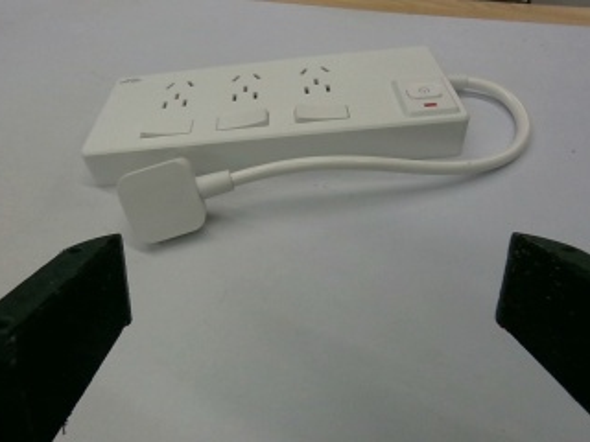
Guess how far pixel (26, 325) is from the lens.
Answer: 0.059 meters
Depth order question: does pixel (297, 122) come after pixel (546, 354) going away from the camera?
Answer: yes
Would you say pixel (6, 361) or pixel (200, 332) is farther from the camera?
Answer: pixel (200, 332)
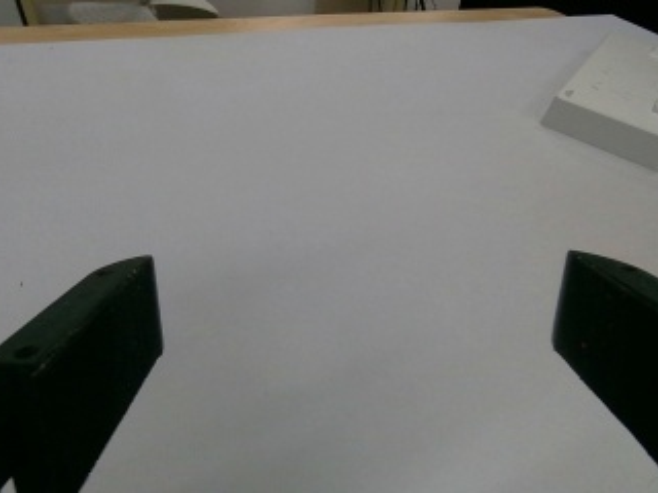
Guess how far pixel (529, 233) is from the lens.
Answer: 0.253 meters
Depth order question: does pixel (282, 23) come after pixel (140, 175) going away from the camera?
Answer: yes
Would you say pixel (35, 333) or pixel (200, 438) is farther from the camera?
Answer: pixel (200, 438)
